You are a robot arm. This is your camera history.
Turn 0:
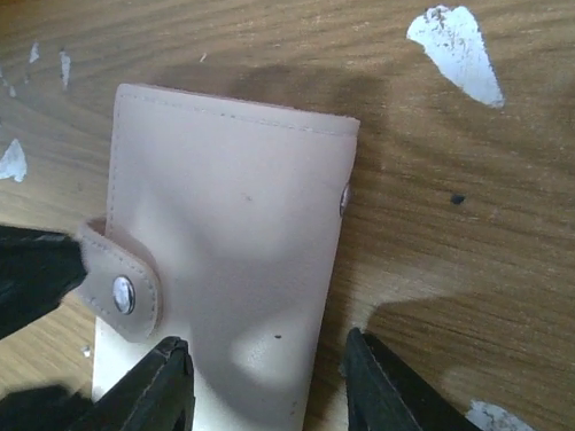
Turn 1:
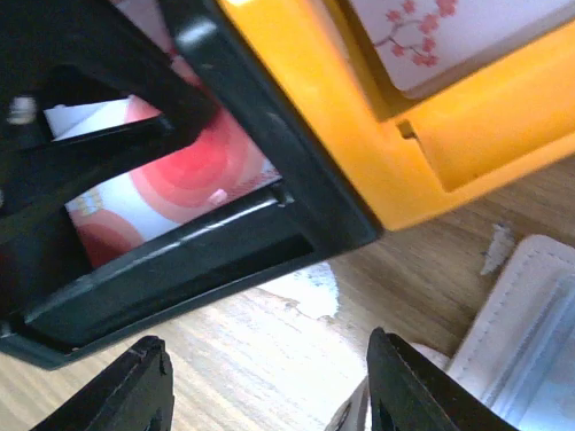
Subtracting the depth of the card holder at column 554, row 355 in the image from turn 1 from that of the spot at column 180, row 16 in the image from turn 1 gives -53 mm.
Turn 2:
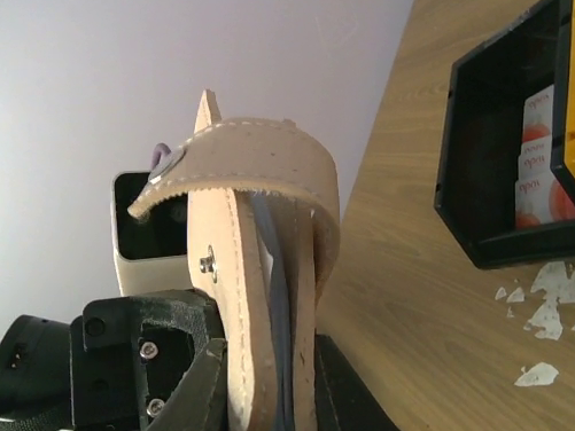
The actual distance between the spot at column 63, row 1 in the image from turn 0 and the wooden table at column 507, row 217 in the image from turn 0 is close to 159 mm.
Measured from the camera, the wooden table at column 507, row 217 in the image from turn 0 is 79 mm away.
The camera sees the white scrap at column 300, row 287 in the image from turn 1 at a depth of 146 mm.
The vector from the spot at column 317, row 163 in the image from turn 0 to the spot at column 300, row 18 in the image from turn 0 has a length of 38 mm.
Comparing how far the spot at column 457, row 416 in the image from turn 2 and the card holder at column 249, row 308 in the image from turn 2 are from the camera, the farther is the spot at column 457, row 416 in the image from turn 2.
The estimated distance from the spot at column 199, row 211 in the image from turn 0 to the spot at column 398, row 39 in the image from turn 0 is 54 mm.
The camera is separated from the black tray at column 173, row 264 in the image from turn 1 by 112 mm.
